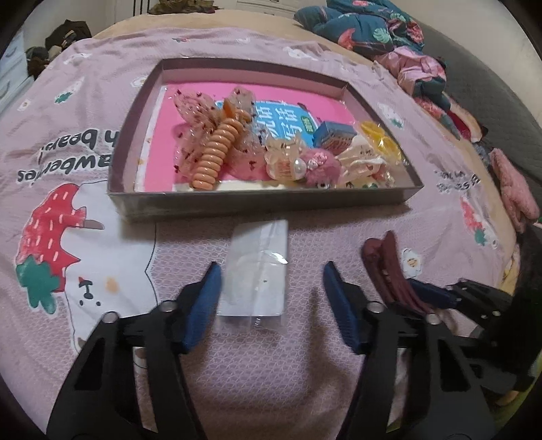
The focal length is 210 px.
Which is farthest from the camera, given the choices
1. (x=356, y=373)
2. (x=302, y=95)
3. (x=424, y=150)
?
(x=424, y=150)

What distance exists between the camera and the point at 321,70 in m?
0.359

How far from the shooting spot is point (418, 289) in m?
0.145

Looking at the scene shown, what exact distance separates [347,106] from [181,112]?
271 millimetres

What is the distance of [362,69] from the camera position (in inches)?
19.01

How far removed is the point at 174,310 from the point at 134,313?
0.060m

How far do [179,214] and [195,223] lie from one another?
1.5 centimetres

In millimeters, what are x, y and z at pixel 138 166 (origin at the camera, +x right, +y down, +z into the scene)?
(-116, -44, 153)

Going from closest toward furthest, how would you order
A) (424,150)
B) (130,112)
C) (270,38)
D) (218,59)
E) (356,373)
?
(356,373)
(130,112)
(218,59)
(424,150)
(270,38)

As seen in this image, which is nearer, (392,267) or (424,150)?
(392,267)

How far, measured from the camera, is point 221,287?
0.370ft

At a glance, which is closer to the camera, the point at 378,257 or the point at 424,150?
the point at 378,257

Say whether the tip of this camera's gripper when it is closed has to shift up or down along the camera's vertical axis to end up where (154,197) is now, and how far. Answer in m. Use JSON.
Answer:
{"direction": "up", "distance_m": 0.046}

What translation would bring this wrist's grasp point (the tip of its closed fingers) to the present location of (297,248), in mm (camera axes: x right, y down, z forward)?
(20, -10, 23)

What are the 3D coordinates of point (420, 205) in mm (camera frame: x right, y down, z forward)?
(200, -14, 228)

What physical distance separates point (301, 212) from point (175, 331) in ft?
0.436

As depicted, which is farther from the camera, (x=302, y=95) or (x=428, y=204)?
(x=302, y=95)

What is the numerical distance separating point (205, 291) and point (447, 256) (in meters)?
0.280

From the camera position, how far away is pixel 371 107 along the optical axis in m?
0.260

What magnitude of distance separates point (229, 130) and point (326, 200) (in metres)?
0.095

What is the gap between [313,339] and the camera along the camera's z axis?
12.1 centimetres

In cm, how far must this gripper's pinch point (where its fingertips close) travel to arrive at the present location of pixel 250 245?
2.1

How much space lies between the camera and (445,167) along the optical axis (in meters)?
0.321

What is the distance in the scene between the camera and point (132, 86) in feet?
0.658

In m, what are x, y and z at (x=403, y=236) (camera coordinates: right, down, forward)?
(0.144, 0.022, 0.193)

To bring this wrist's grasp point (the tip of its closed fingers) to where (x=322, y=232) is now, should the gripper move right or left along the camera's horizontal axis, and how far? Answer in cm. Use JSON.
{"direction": "right", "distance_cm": 4.3}

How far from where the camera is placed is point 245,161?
168mm
